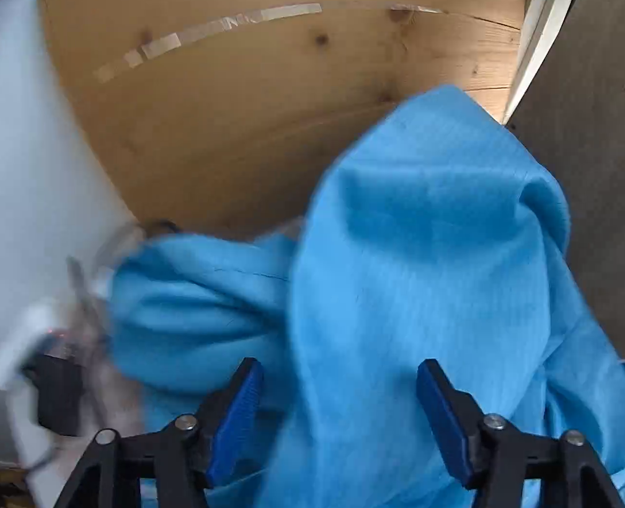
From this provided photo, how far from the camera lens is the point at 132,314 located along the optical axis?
0.135m

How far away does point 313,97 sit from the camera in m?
0.217

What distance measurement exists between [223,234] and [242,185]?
0.173ft

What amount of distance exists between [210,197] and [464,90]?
298 mm

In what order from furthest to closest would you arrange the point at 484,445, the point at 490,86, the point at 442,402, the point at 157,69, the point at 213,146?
the point at 490,86, the point at 213,146, the point at 157,69, the point at 442,402, the point at 484,445

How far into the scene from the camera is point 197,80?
166 millimetres

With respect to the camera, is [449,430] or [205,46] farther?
[205,46]

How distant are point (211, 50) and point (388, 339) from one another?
20.3 centimetres

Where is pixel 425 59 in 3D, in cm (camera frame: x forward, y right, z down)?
(22.9, 10.3, -19.2)

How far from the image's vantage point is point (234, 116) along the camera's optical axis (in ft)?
0.652

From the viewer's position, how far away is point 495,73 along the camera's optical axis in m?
0.270

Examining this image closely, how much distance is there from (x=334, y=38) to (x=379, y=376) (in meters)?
0.230

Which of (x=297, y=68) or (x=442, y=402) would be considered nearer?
(x=442, y=402)

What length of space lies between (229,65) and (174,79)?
38 millimetres

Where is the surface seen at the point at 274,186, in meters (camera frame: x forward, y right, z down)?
(0.264, -0.034, -0.061)

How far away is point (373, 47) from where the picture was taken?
20.2 cm

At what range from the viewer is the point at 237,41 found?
0.159 metres

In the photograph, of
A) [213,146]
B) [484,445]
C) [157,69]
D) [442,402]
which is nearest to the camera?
[484,445]

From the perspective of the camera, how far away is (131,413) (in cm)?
18.9

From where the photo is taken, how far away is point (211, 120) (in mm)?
192

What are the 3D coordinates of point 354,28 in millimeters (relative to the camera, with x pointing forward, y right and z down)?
(185, 28, -180)

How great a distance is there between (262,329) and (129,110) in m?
0.167
